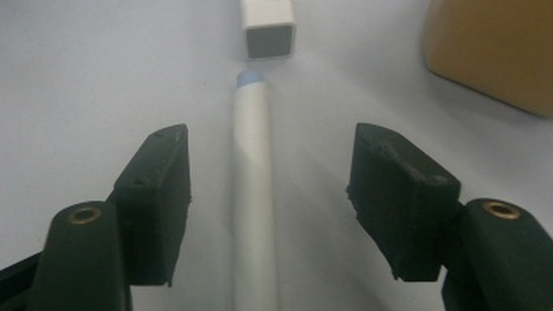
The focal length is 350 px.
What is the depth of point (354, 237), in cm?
11.0
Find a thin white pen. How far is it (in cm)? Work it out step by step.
Location: (255, 178)
Edges: (233, 210), (272, 208)
Size in pixels = sqrt((272 - 233)**2 + (210 - 208)**2) = 39 px
Actual size ~ 1.2 cm
Distance from the camera = focal length * actual size / size in pixels = 350 * 1.2 / 39 = 10.8 cm
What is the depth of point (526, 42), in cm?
9.9
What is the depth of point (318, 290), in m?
0.104
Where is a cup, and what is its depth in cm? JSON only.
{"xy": [513, 33], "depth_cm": 9.9}
